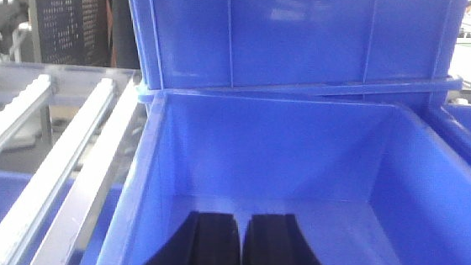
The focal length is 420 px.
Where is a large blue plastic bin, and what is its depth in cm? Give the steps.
Position in the image: (230, 23)
Opposite edges: (134, 24), (459, 24)
Apparent span = 459 - 134 = 325 px
Actual span ≈ 41.9 cm
Depth = focal length × actual span / apparent span = 420 × 41.9 / 325 = 54.1 cm
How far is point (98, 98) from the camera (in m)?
0.89
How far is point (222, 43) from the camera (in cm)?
53.8
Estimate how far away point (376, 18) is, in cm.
53.3
